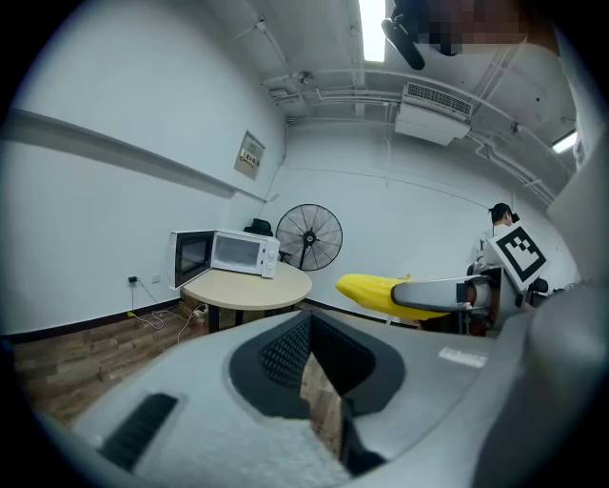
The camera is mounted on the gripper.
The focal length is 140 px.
Order the point at 376,197 and the point at 187,316 by distance to the camera: which is closest?
Answer:
The nearer one is the point at 187,316.
For this image, determine the depth of the point at 406,185. I need it in feet.
Answer:
I'd say 5.7 feet.
I need to know if the point at 222,226 is closer than 2 feet to the camera. True or false?
Answer:
false
